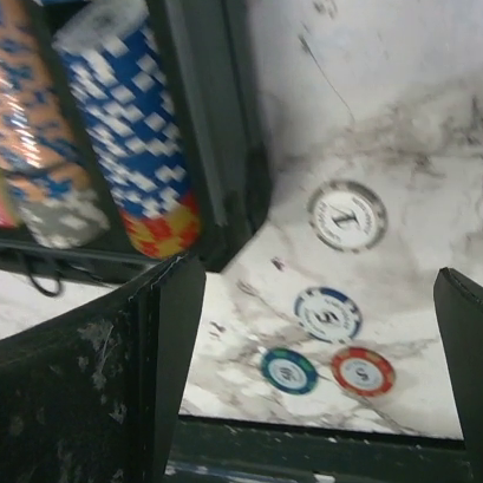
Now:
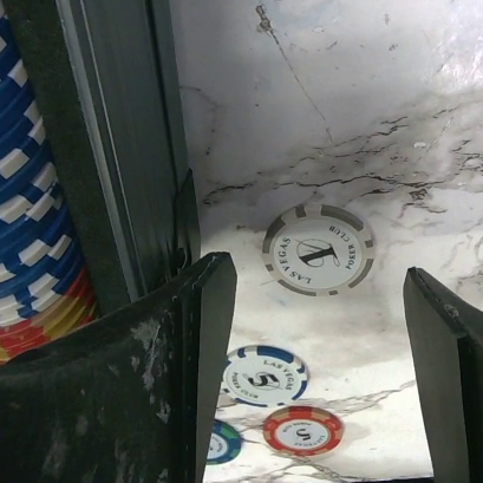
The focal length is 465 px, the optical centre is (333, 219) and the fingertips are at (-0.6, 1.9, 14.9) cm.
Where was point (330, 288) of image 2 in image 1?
[353, 247]
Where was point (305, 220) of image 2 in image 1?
[335, 190]
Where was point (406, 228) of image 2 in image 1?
[418, 190]
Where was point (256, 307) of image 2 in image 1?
[316, 253]
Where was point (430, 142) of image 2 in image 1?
[423, 120]
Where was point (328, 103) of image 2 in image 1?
[350, 96]
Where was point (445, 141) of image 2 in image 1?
[434, 118]
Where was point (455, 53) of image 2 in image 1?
[430, 55]
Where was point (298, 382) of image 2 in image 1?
[352, 321]
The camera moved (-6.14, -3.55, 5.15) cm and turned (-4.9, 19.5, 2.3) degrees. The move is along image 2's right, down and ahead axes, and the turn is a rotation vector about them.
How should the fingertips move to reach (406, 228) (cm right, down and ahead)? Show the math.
Same point in image 1: (418, 190)
Lens distortion: small
With the camera's turn undone = (418, 190) rotated by (4.9, -19.5, -2.3) degrees = (256, 149)
Shift in x = 256 − 406 = -150 px
Pixels from centre = 256 − 333 = -77 px
Depth = (focal length × move right − pixels from centre × move ahead) / shift = (465 × (-6.14) − (-77) × 5.15) / (-150) = (-2855.1 − (-396.55)) / (-150) = -2458.55 / (-150) = 16.4 cm
Right of the camera = (x − centre x) × depth / focal length = (406 − 333) × 16.4 / 465 = 2.6 cm
Down from the camera = (y − centre y) × depth / focal length = (228 − 219) × 16.4 / 465 = 0.3 cm
From the fingertips = (right, down, depth) − fingertips = (2.6, 0.3, 16.4) − (-0.6, 1.9, 14.9) = (3.2, -1.6, 1.5) cm
Between the fingers? no
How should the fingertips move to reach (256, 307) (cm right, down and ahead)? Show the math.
Same point in image 1: (316, 253)
Lens distortion: small
With the camera's turn undone = (316, 253) rotated by (4.9, -19.5, -2.3) degrees = (150, 218)
Shift in x = 150 − 256 = -106 px
Pixels from centre = 150 − 333 = -183 px
Depth = (focal length × move right − pixels from centre × move ahead) / shift = (465 × (-6.14) − (-183) × 5.15) / (-106) = (-2855.1 − (-942.45)) / (-106) = -1912.65 / (-106) = 18.0 cm
Right of the camera = (x − centre x) × depth / focal length = (256 − 333) × 18.0 / 465 = -3.0 cm
Down from the camera = (y − centre y) × depth / focal length = (307 − 219) × 18.0 / 465 = 3.4 cm
From the fingertips = (right, down, depth) − fingertips = (-3.0, 3.4, 18.0) − (-0.6, 1.9, 14.9) = (-2.4, 1.5, 3.1) cm
Between the fingers? no
